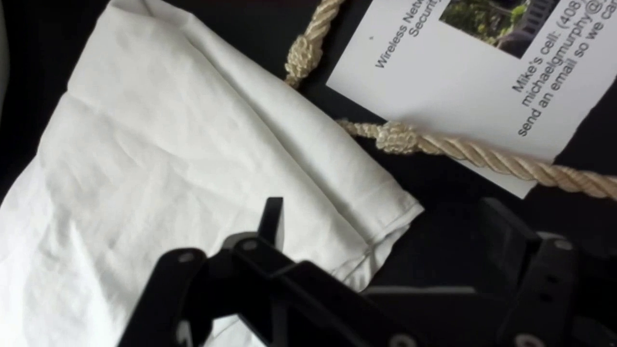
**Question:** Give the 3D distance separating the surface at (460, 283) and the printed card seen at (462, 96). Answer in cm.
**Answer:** ~10 centimeters

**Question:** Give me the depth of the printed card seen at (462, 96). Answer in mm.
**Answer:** ~195 millimeters

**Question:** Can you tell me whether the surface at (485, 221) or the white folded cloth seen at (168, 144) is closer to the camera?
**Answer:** the surface at (485, 221)

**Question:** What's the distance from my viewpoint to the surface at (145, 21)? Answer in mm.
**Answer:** ~225 millimeters

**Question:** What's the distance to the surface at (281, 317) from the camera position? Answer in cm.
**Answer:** ~10 centimeters

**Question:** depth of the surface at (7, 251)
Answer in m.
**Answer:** ~0.26 meters

